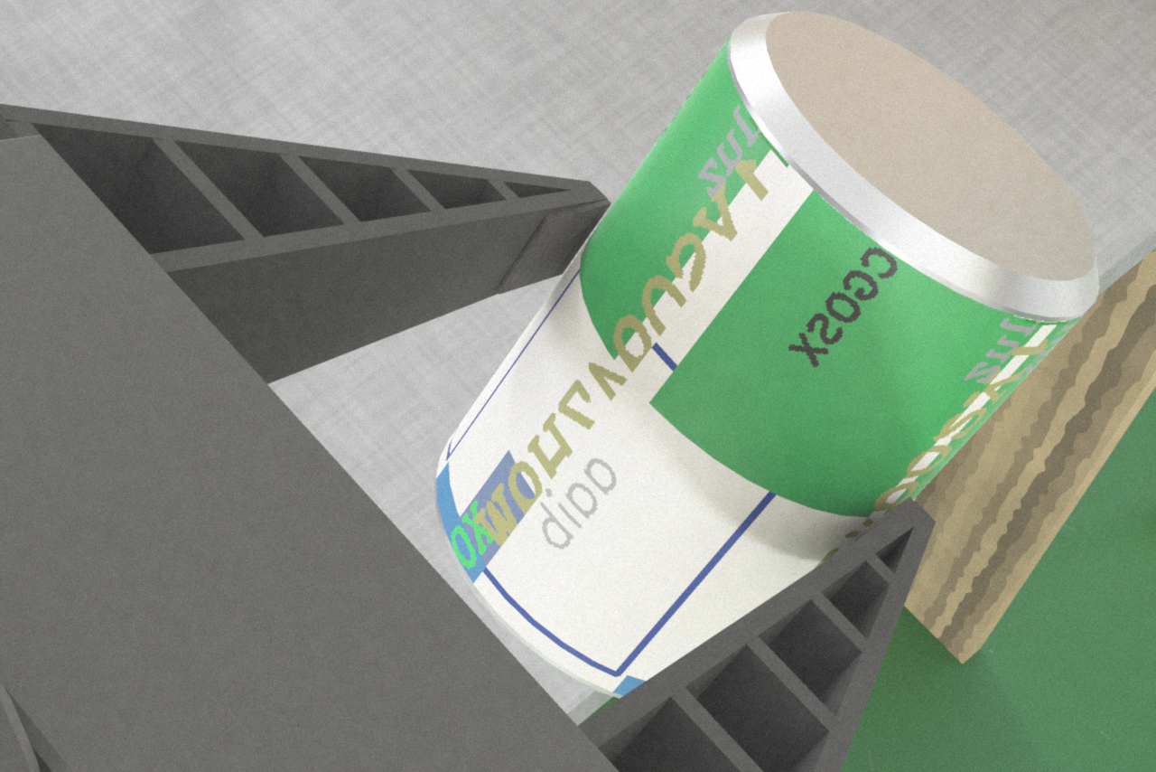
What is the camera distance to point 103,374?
0.625ft

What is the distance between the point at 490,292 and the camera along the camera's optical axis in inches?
12.32

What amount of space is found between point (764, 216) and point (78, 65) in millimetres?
546

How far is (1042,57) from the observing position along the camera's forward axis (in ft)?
2.52

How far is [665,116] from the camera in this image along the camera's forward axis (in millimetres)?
747

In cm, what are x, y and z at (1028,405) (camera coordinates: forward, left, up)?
(106.2, -26.8, -1.2)

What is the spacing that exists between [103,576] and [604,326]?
0.451 ft

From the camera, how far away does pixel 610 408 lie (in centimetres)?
29.5

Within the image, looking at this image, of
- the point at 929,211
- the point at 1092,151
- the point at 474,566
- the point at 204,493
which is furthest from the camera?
the point at 1092,151

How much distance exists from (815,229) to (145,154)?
98mm

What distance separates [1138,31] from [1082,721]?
700mm

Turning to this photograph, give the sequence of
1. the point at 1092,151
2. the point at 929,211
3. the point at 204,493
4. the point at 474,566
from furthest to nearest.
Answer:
1. the point at 1092,151
2. the point at 474,566
3. the point at 929,211
4. the point at 204,493

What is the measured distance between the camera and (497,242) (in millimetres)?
297

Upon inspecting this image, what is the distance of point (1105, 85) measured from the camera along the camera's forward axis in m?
0.76

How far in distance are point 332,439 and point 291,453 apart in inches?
18.80

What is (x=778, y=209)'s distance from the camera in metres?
0.27

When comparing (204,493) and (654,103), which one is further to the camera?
(654,103)

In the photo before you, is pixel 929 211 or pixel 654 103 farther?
pixel 654 103

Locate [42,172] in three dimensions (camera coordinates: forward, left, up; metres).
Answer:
(0.210, 0.063, 0.025)

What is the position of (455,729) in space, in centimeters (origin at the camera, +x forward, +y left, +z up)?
(18.0, 1.2, -3.5)

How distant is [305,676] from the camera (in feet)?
0.57

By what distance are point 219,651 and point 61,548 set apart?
0.02 meters

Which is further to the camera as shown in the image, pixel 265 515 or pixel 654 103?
pixel 654 103
